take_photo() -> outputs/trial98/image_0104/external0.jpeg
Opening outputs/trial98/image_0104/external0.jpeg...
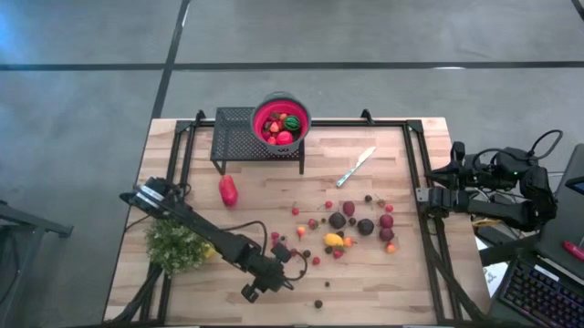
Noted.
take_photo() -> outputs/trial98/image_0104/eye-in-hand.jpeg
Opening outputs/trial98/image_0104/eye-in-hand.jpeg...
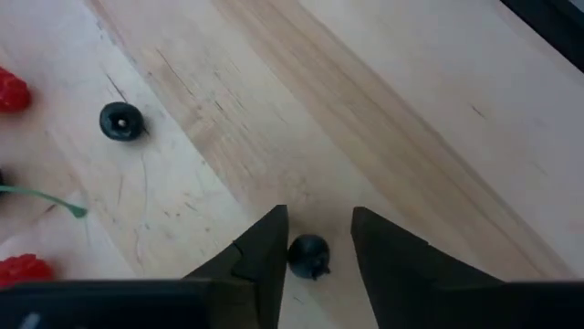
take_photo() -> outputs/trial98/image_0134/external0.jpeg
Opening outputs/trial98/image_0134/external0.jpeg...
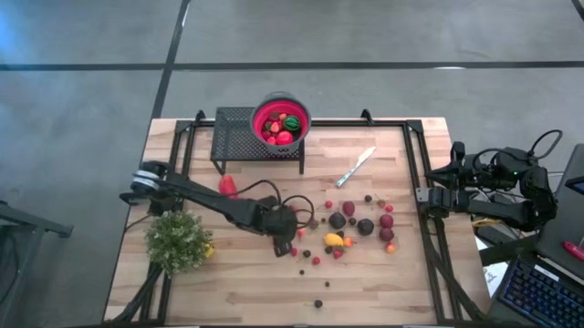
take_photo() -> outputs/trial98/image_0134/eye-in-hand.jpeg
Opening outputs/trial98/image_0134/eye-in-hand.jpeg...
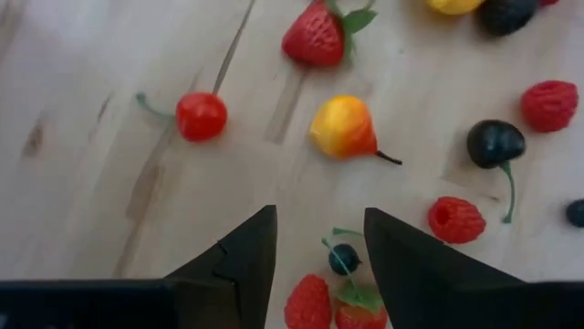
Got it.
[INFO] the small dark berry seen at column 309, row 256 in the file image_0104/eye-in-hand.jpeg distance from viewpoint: 10cm
